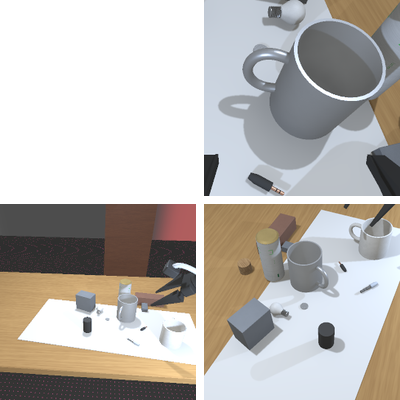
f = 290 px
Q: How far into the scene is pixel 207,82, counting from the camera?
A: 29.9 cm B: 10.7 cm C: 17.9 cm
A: A
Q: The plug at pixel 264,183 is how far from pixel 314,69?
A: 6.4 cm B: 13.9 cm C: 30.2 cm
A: B
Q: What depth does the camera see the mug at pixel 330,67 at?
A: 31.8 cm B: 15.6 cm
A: A
